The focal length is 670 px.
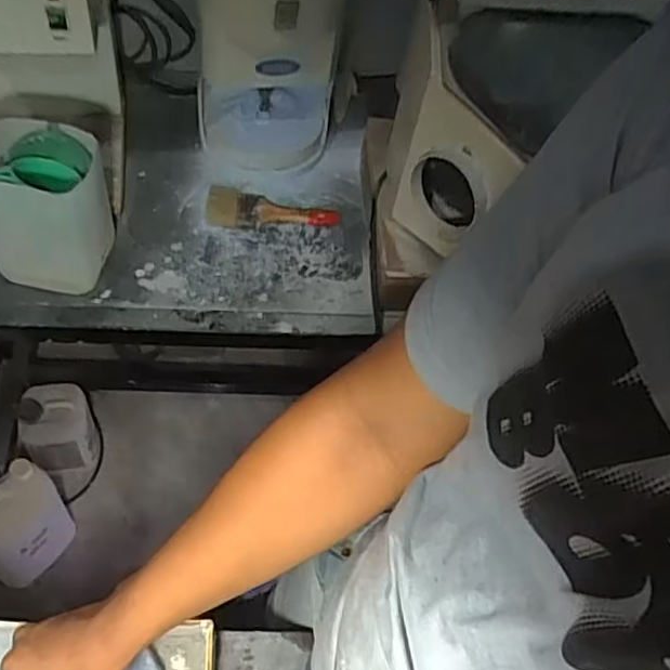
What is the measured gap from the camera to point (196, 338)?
890mm

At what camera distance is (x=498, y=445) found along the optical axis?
0.307 metres

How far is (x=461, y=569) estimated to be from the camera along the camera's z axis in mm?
341

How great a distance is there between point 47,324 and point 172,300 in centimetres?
16.8

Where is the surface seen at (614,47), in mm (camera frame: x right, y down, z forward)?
(324, -335, 868)

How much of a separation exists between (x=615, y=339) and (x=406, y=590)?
0.178m

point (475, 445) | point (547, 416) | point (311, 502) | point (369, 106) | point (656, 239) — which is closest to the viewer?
point (656, 239)

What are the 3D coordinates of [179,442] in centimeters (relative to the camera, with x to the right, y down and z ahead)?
(-36.0, 24.8, 149.6)

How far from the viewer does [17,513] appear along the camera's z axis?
1.178 m

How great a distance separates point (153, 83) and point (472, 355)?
3.144 feet

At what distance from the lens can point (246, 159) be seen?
41.28 inches

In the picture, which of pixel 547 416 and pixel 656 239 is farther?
pixel 547 416

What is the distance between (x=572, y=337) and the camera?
0.909 ft

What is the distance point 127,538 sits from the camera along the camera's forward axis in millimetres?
1430

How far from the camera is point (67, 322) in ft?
2.824

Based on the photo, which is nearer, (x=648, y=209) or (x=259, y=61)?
(x=648, y=209)

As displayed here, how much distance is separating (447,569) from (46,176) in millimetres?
734

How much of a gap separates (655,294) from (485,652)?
18.1 centimetres

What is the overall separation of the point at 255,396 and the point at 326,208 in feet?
2.024

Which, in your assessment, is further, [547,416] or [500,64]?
[500,64]

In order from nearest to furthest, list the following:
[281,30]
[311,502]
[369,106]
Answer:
[311,502]
[281,30]
[369,106]

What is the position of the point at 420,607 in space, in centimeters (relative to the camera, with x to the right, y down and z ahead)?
(4.4, 14.3, 34.6)

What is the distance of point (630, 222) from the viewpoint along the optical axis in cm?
26.2
